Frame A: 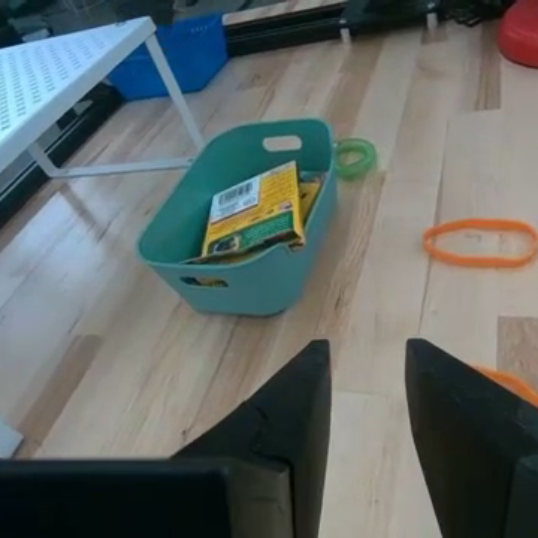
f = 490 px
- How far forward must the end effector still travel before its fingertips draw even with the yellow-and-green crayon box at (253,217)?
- 0.22 metres
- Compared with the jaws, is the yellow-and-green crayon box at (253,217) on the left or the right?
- left
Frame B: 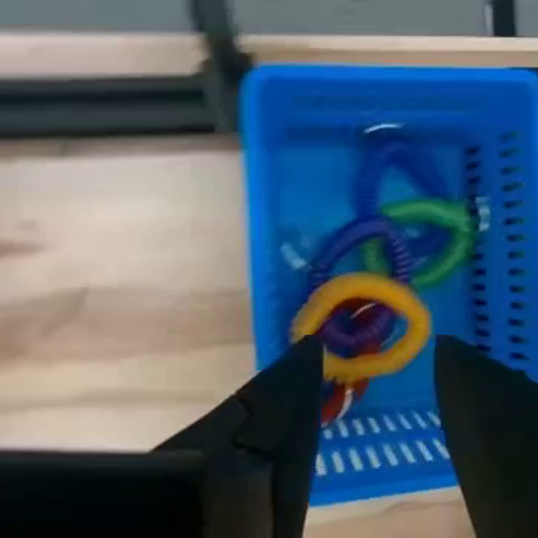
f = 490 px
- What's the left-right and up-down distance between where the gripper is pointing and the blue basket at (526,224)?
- right 0.07 metres, up 0.01 metres
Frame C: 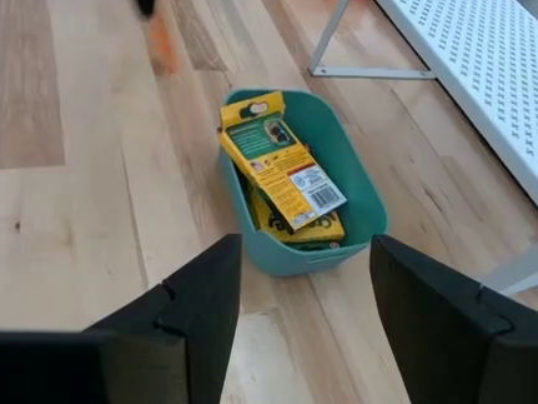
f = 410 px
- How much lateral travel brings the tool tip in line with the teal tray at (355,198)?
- right 0.06 metres
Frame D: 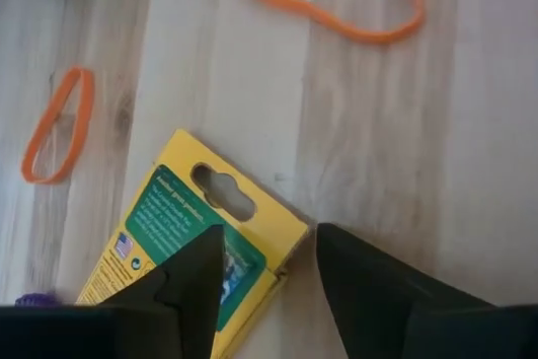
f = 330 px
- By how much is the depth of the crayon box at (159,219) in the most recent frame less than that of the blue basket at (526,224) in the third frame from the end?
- 0.07 metres
